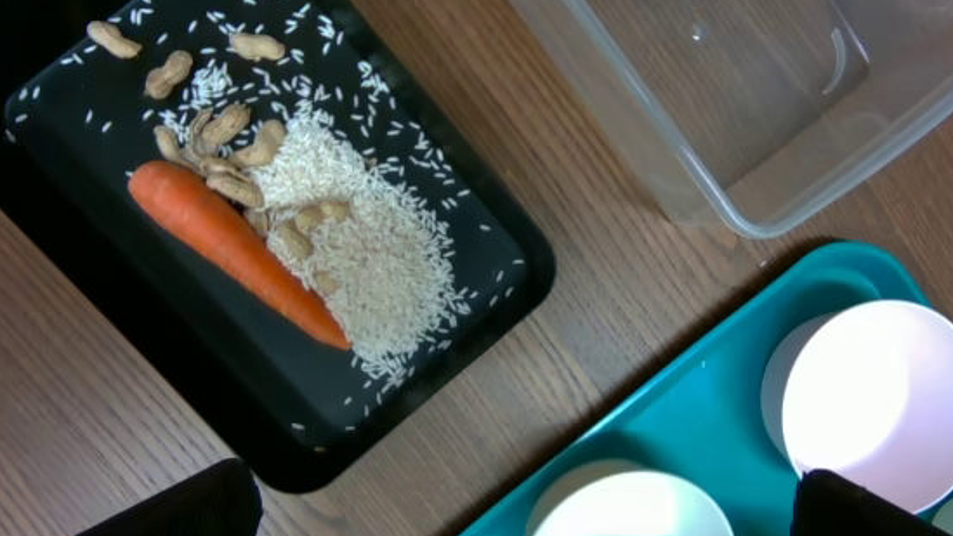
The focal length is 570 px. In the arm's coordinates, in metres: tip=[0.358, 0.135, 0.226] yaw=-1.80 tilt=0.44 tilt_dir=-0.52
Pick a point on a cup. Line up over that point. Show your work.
Cup: at (875, 392)
Where the gripper would land: (473, 337)
Gap right in the image ≈ 0.237 m
Gap up in the image ≈ -0.033 m
Image right, in the arm's axes = (cos(yaw), sin(yaw)) = (cos(-1.80), sin(-1.80)) = (-0.227, -0.974)
Image up, in the arm's axes = (-sin(yaw), cos(yaw)) = (0.974, -0.227)
Move = gap right · image right + gap up · image up = 0.237 · (-0.227, -0.974) + (-0.033) · (0.974, -0.227) = (-0.086, -0.223) m
Goal = tip + move = (0.358, 0.135) + (-0.086, -0.223) = (0.272, -0.088) m
Distance to move = √((-0.086)² + (-0.223)²) = 0.239 m
Lined up before the move (within 0.02 m)? 0.239 ≥ 0.02, so no
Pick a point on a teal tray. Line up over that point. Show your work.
Teal tray: at (686, 429)
Where the gripper would land: (473, 337)
Gap right in the image ≈ 0.126 m
Gap up in the image ≈ -0.056 m
Image right, in the arm's axes = (cos(yaw), sin(yaw)) = (cos(-1.80), sin(-1.80)) = (-0.227, -0.974)
Image up, in the arm's axes = (-sin(yaw), cos(yaw)) = (0.974, -0.227)
Move = gap right · image right + gap up · image up = 0.126 · (-0.227, -0.974) + (-0.056) · (0.974, -0.227) = (-0.083, -0.110) m
Goal = tip + move = (0.358, 0.135) + (-0.083, -0.110) = (0.275, 0.025) m
Distance to move = √((-0.083)² + (-0.110)²) = 0.138 m
Lined up before the move (within 0.02 m)? 0.138 ≥ 0.02, so no
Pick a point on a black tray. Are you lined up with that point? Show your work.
Black tray: at (131, 268)
Where the gripper would land: (473, 337)
Gap right in the image ≈ -0.183 m
Gap up in the image ≈ 0.037 m
Image right, in the arm's axes = (cos(yaw), sin(yaw)) = (cos(-1.80), sin(-1.80)) = (-0.227, -0.974)
Image up, in the arm's axes = (-sin(yaw), cos(yaw)) = (0.974, -0.227)
Move = gap right · image right + gap up · image up = -0.183 · (-0.227, -0.974) + 0.037 · (0.974, -0.227) = (0.078, 0.170) m
Goal = tip + move = (0.358, 0.135) + (0.078, 0.170) = (0.436, 0.305) m
Distance to move = √(0.078² + 0.170²) = 0.187 m
Lined up (within 0.02 m)? 0.187 ≥ 0.02, so no
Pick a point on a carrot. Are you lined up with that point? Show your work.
Carrot: at (188, 210)
Where the gripper would land: (473, 337)
Gap right in the image ≈ -0.143 m
Gap up in the image ≈ 0.066 m
Image right, in the arm's axes = (cos(yaw), sin(yaw)) = (cos(-1.80), sin(-1.80)) = (-0.227, -0.974)
Image up, in the arm's axes = (-sin(yaw), cos(yaw)) = (0.974, -0.227)
Move = gap right · image right + gap up · image up = -0.143 · (-0.227, -0.974) + 0.066 · (0.974, -0.227) = (0.097, 0.124) m
Goal = tip + move = (0.358, 0.135) + (0.097, 0.124) = (0.455, 0.259) m
Distance to move = √(0.097² + 0.124²) = 0.157 m
Lined up (within 0.02 m)? 0.157 ≥ 0.02, so no
